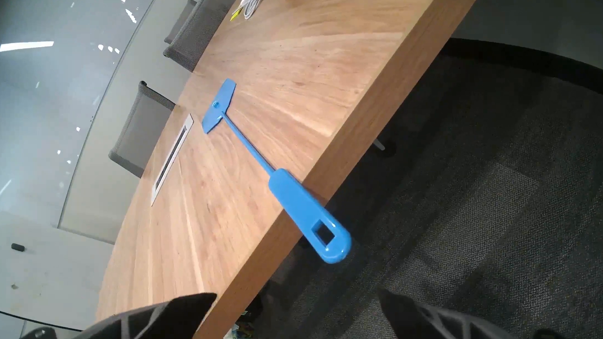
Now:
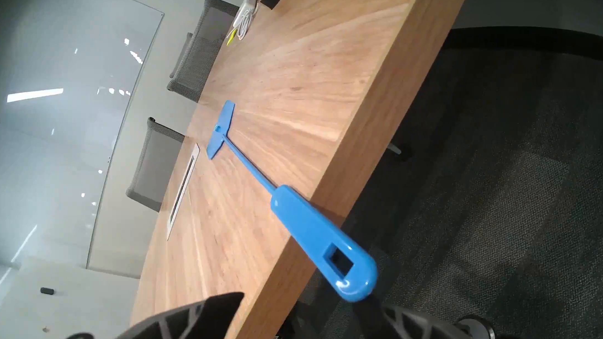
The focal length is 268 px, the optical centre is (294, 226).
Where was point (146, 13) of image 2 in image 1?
out of view
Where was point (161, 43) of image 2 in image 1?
[160, 6]
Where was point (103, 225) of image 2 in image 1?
[79, 185]
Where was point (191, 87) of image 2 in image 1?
[187, 56]
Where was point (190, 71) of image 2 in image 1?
[188, 40]
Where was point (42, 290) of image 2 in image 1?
[12, 246]
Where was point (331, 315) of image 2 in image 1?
[300, 295]
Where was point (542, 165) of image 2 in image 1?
[512, 178]
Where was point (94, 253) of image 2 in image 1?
[67, 213]
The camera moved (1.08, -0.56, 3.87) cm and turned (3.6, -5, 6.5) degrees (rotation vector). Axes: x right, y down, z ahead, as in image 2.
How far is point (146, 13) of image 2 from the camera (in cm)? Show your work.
Same point in image 1: out of view, so can't triangulate
Depth ≈ 209.9 cm
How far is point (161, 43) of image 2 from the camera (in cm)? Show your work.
Same point in image 1: (160, 6)
Lens distortion: too large to triangulate
Depth ≈ 226.2 cm
